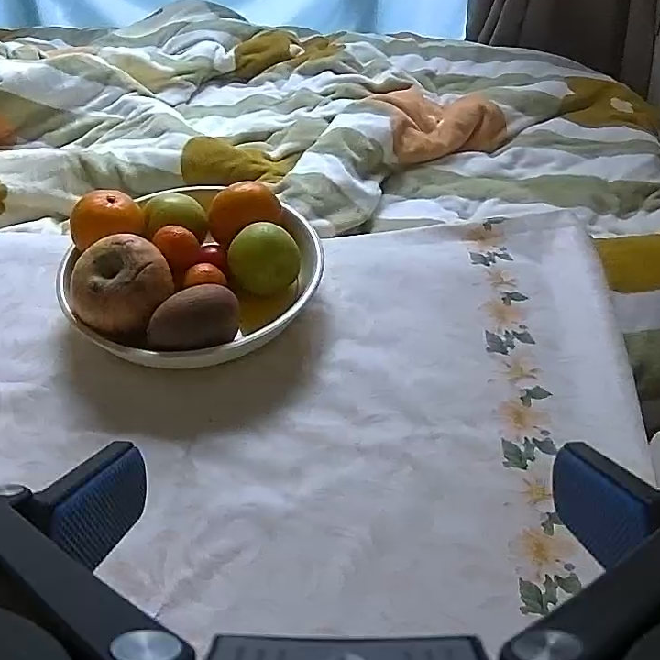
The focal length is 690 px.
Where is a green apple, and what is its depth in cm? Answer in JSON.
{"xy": [264, 257], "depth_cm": 48.3}
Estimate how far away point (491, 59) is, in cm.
133.0
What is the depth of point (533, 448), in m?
0.410
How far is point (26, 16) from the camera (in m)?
1.599
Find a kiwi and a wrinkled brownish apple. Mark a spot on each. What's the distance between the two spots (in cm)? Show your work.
Kiwi: pixel (193, 316), depth ~ 42.7 cm
Wrinkled brownish apple: pixel (120, 284), depth ~ 42.4 cm
Difference across the image ~ 5.3 cm
Depth difference = 42.7 - 42.4 = 0.3 cm
Straight-line distance = sqrt(difference across the image**2 + depth difference**2) = sqrt(5.3**2 + 0.3**2) = 5.3 cm
